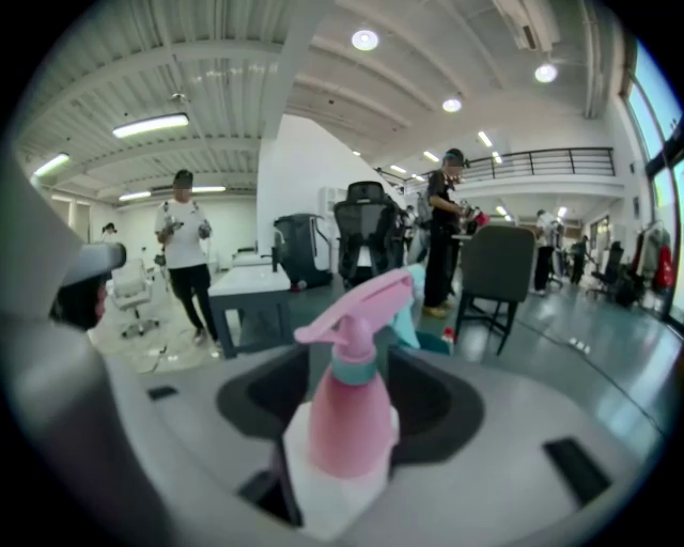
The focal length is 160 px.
[INFO] farther object (the spot at x=420, y=243 | the spot at x=214, y=162): the spot at x=214, y=162
[INFO] the spot at x=266, y=218 distance to camera: 2.30 meters
[INFO] the spot at x=428, y=313 camera distance: 1.43 meters
[INFO] the spot at x=227, y=325 distance from viewpoint: 0.67 meters
[INFO] camera-to-spot at x=249, y=189 distance: 4.63 meters
